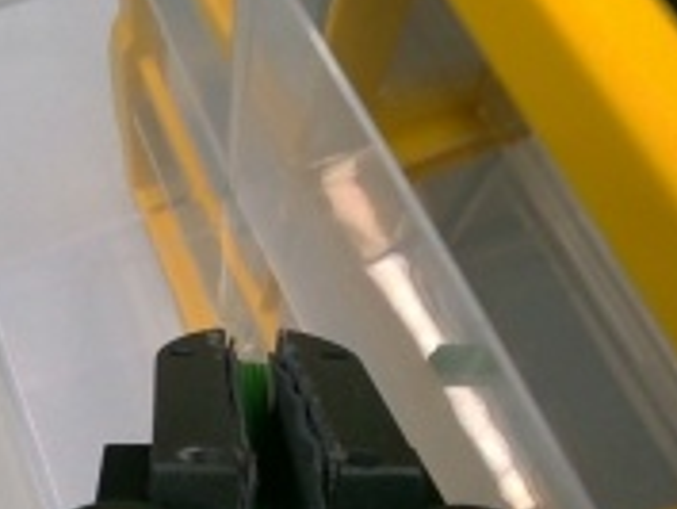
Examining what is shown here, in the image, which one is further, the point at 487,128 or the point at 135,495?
the point at 487,128

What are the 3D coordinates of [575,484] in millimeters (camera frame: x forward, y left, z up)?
(105, -28, -28)

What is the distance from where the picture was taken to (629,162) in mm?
101

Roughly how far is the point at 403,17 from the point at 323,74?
65mm

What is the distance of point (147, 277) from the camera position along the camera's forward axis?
0.426 meters

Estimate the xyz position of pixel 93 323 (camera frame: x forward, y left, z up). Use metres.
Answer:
(0.408, 0.124, -0.034)

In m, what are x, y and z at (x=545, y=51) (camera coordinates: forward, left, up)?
(0.108, -0.024, 0.024)

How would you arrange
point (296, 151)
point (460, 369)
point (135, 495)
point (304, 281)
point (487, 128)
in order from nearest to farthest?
point (135, 495)
point (460, 369)
point (296, 151)
point (304, 281)
point (487, 128)

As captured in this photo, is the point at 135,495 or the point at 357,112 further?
the point at 357,112

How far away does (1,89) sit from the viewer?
13.6cm

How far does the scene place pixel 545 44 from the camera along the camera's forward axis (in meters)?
0.108

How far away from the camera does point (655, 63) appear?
0.103 meters

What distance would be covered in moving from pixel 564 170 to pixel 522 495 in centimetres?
4.2

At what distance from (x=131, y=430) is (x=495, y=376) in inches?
11.88

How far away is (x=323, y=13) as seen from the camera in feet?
0.569

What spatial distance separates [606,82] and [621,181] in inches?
0.44

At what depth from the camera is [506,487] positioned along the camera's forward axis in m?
0.119

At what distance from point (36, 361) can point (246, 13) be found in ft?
0.973

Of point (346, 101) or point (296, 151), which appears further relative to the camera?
point (296, 151)

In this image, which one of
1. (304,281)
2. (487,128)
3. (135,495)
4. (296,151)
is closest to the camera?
(135,495)

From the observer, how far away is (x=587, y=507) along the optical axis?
4.09 inches

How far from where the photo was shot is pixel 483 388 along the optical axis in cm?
11.7

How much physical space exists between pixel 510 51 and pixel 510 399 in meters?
0.044
